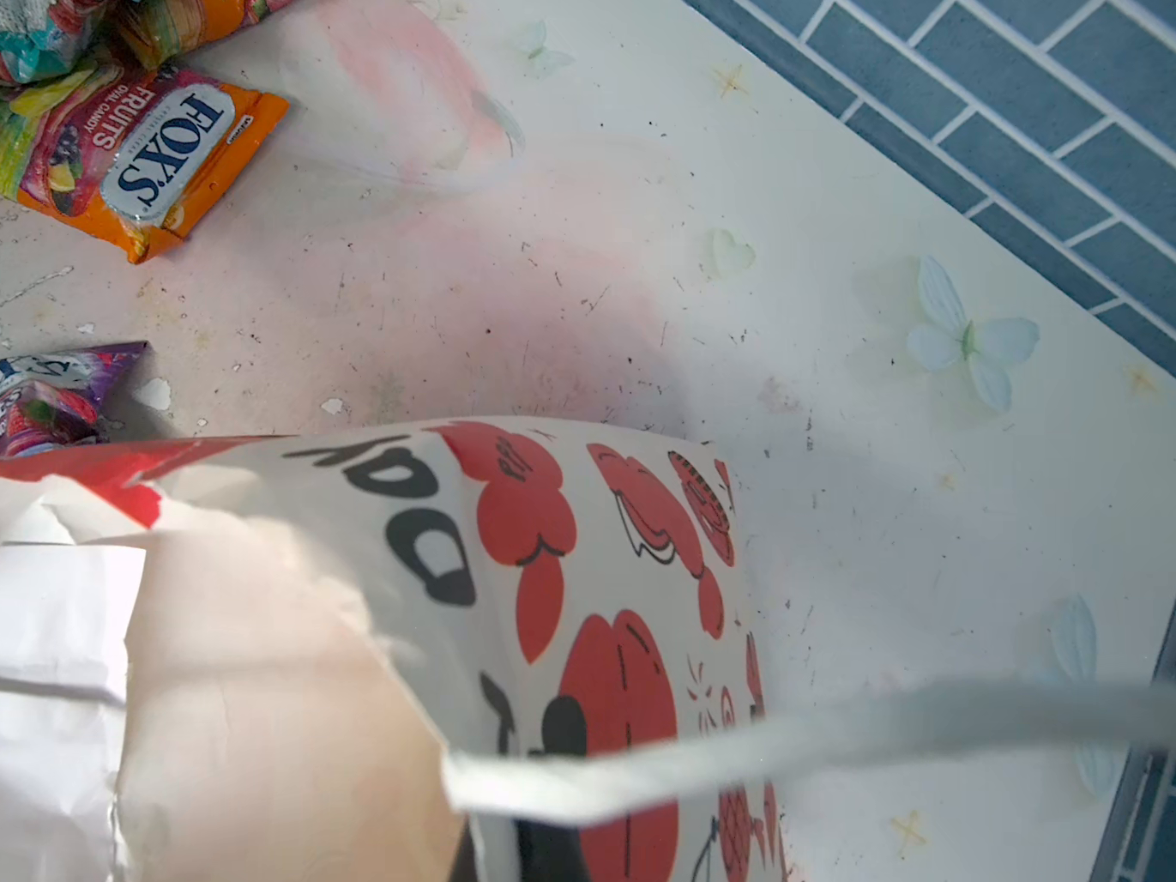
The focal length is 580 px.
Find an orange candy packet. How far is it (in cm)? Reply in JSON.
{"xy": [120, 146], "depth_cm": 31.7}
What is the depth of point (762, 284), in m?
0.411
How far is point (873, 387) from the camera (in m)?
0.408
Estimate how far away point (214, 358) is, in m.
0.344
